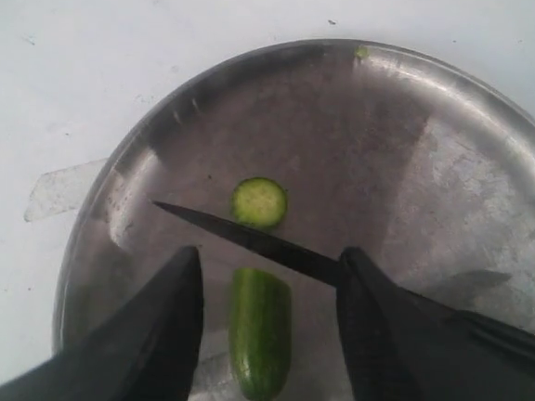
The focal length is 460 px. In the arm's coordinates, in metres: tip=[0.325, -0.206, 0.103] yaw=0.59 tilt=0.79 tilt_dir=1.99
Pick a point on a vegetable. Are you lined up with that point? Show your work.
Vegetable: pixel (260, 328)
Where the gripper would land if lowered vertically: (242, 306)
Offset right in the image ≈ 0.006 m
Offset up in the image ≈ -0.007 m
Image right, in the arm's axes = (cos(yaw), sin(yaw)) = (cos(0.59), sin(0.59)) = (0.831, 0.556)
Image up, in the arm's axes = (-sin(yaw), cos(yaw)) = (-0.556, 0.831)
Move = offset right · image right + offset up · image up = 0.006 · (0.831, 0.556) + (-0.007) · (-0.556, 0.831) = (0.009, -0.002) m
Target = tip + move = (0.325, -0.206) + (0.009, -0.002) = (0.334, -0.208) m
Distance to move = √(0.009² + (-0.002)²) = 0.009 m
Lined up (within 0.02 m)? 0.009 < 0.02, so yes
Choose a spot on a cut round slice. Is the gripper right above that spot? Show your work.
Cut round slice: pixel (260, 200)
Where the gripper would land if lowered vertically: (242, 306)
Offset right in the image ≈ 0.007 m
Offset up in the image ≈ 0.045 m
Image right, in the arm's axes = (cos(yaw), sin(yaw)) = (cos(0.59), sin(0.59)) = (0.831, 0.556)
Image up, in the arm's axes = (-sin(yaw), cos(yaw)) = (-0.556, 0.831)
Move = offset right · image right + offset up · image up = 0.007 · (0.831, 0.556) + 0.045 · (-0.556, 0.831) = (-0.019, 0.041) m
Target = tip + move = (0.325, -0.206) + (-0.019, 0.041) = (0.306, -0.165) m
Distance to move = √((-0.019)² + 0.041²) = 0.045 m
Lined up (within 0.02 m)? 0.045 ≥ 0.02, so no
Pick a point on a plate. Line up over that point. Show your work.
Plate: pixel (471, 171)
Where the gripper would land if lowered vertically: (242, 306)
Offset right in the image ≈ 0.121 m
Offset up in the image ≈ 0.072 m
Image right, in the arm's axes = (cos(yaw), sin(yaw)) = (cos(0.59), sin(0.59)) = (0.831, 0.556)
Image up, in the arm's axes = (-sin(yaw), cos(yaw)) = (-0.556, 0.831)
Move = offset right · image right + offset up · image up = 0.121 · (0.831, 0.556) + 0.072 · (-0.556, 0.831) = (0.061, 0.127) m
Target = tip + move = (0.325, -0.206) + (0.061, 0.127) = (0.386, -0.079) m
Distance to move = √(0.061² + 0.127²) = 0.141 m
Already lined up (within 0.02 m)? 0.141 ≥ 0.02, so no
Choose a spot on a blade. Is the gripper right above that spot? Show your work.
Blade: pixel (248, 238)
Where the gripper would land if lowered vertically: (242, 306)
Offset right in the image ≈ 0.005 m
Offset up in the image ≈ 0.032 m
Image right, in the arm's axes = (cos(yaw), sin(yaw)) = (cos(0.59), sin(0.59)) = (0.831, 0.556)
Image up, in the arm's axes = (-sin(yaw), cos(yaw)) = (-0.556, 0.831)
Move = offset right · image right + offset up · image up = 0.005 · (0.831, 0.556) + 0.032 · (-0.556, 0.831) = (-0.014, 0.029) m
Target = tip + move = (0.325, -0.206) + (-0.014, 0.029) = (0.311, -0.177) m
Distance to move = √((-0.014)² + 0.029²) = 0.032 m
Lined up (within 0.02 m)? 0.032 ≥ 0.02, so no
